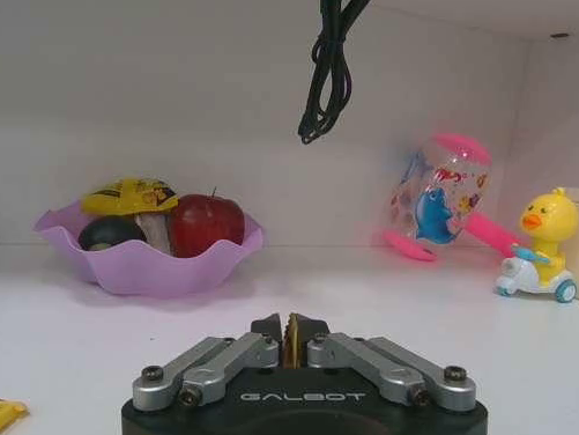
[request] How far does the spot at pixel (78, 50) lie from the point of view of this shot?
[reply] It's 0.478m away.
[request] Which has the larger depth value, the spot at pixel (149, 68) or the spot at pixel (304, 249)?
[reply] My answer is the spot at pixel (304, 249).
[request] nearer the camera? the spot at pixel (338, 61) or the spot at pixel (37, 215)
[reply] That's the spot at pixel (338, 61).
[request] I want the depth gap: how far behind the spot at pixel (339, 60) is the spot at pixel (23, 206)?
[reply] It's 0.155m deeper.
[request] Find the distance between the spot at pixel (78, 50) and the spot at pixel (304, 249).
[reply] Around 0.362m.
